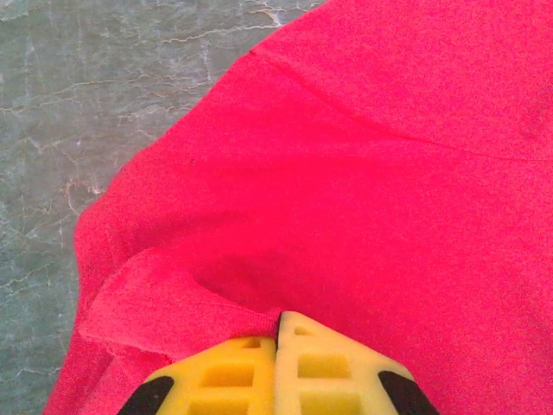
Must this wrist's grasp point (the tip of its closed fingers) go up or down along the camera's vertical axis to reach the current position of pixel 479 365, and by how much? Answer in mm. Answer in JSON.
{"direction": "down", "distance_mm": 44}

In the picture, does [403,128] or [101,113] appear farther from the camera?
[101,113]

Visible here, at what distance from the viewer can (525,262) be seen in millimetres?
169

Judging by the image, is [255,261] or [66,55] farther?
[66,55]

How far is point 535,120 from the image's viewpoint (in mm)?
173

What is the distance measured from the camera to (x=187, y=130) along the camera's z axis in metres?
0.19

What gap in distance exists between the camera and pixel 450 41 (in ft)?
0.59

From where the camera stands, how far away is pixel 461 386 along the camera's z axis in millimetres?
169

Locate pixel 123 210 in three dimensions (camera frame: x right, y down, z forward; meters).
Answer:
(-0.084, 0.001, 0.191)

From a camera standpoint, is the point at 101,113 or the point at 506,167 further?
the point at 101,113

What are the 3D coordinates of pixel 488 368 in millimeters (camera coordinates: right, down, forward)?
(108, 80, 168)

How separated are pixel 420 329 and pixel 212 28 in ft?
0.67

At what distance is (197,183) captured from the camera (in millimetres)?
185

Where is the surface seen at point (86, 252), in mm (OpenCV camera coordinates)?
(-106, 25, 193)

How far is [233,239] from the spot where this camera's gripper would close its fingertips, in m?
0.09

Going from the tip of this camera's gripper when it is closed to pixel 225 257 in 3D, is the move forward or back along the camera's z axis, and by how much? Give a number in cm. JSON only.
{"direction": "forward", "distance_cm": 9.0}

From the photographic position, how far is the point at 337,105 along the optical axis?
180 millimetres

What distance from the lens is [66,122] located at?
0.20 metres

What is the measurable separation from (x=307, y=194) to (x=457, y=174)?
0.256ft

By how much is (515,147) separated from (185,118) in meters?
0.18

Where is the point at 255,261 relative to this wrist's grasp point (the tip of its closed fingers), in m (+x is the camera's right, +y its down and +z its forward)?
(-0.010, -0.006, 0.089)

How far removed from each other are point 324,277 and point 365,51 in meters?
0.12

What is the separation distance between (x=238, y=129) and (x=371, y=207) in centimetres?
8.4

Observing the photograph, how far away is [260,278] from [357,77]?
0.12m

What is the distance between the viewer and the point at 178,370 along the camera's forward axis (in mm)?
66
